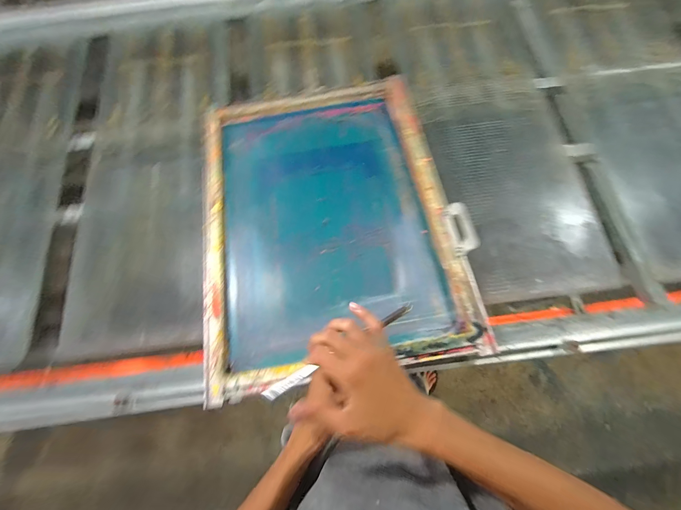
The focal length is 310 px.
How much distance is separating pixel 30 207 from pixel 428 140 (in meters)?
1.166

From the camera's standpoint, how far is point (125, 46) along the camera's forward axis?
3.260 feet

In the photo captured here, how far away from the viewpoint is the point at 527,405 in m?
1.331

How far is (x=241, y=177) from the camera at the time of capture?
0.815m

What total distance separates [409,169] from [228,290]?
54.6 centimetres

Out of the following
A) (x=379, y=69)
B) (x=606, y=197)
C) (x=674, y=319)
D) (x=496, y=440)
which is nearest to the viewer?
(x=496, y=440)

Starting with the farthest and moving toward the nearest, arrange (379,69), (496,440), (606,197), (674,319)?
(379,69), (606,197), (674,319), (496,440)

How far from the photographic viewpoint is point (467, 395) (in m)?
1.351

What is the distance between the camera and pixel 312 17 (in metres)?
1.066

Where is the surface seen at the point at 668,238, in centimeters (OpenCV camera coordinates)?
(81.7, -4.1, 76.3)

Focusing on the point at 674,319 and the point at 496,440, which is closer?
the point at 496,440

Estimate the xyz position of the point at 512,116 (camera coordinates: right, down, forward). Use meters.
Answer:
(0.482, -0.389, 0.860)

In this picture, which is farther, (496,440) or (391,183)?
(391,183)

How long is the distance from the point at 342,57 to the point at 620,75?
87.3cm

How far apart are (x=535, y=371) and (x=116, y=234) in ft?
5.440

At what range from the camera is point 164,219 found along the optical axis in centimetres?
82.1

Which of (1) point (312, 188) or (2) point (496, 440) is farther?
(1) point (312, 188)

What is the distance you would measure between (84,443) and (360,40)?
1.950 m

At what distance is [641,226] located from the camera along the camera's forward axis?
0.793m

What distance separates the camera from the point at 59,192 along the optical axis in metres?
0.963

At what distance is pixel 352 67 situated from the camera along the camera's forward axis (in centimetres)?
98.6

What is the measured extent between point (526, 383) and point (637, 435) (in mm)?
480

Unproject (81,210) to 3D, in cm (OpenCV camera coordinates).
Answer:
(-71.7, -12.2, 84.7)
